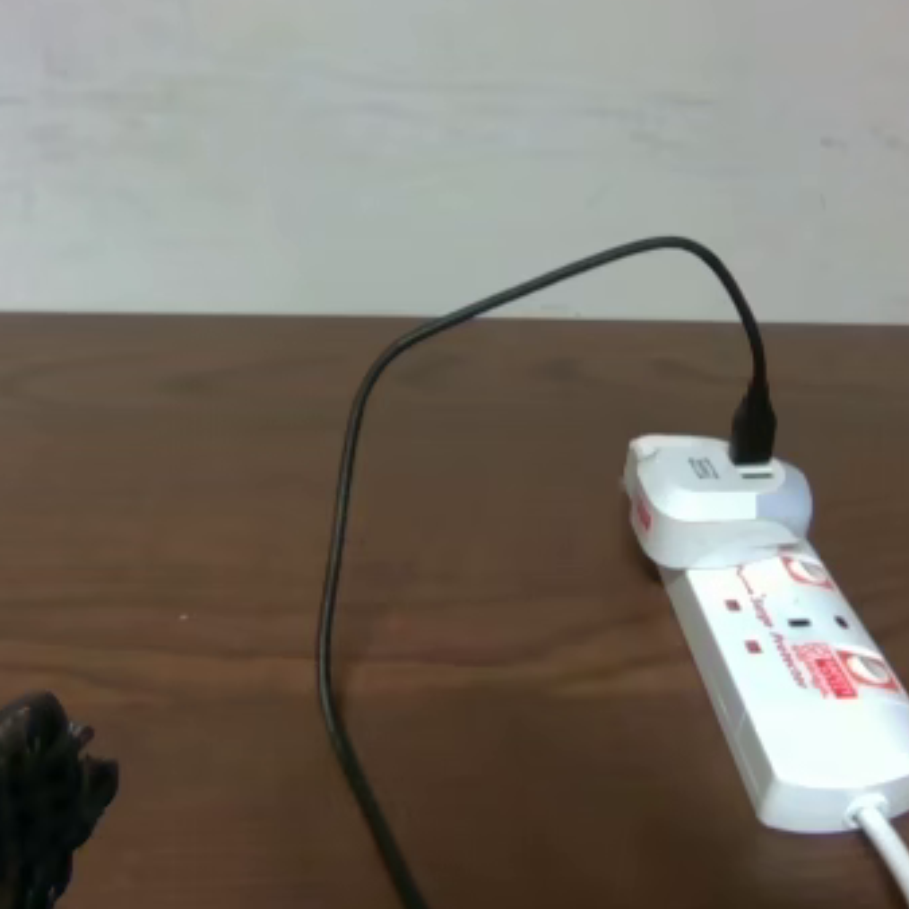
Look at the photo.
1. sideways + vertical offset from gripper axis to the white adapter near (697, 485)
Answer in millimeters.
right: 80 mm; down: 89 mm
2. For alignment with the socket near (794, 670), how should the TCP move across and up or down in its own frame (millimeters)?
right: 105 mm; down: 128 mm
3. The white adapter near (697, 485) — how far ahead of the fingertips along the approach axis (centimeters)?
23.3 cm
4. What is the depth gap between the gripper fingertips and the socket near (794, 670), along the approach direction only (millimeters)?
170 mm
